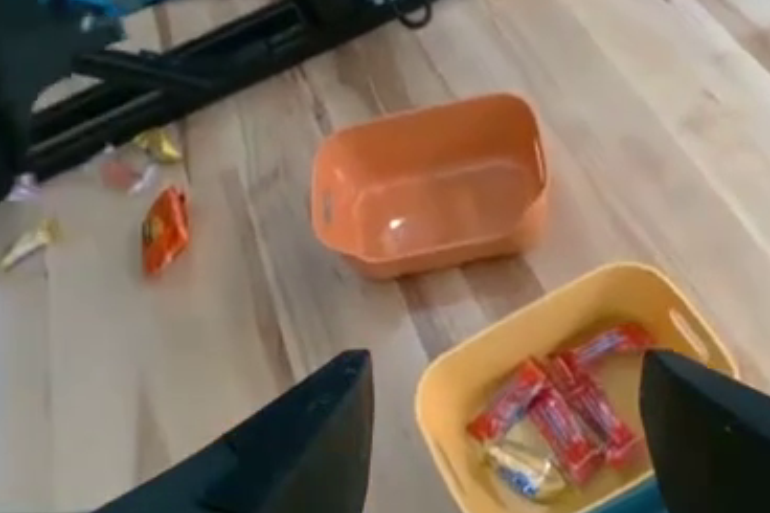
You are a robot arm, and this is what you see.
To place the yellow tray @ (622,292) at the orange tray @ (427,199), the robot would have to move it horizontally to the left in the image.
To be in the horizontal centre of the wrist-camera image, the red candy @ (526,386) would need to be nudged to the left.
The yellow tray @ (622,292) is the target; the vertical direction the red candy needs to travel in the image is up.
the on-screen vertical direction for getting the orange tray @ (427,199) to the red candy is down
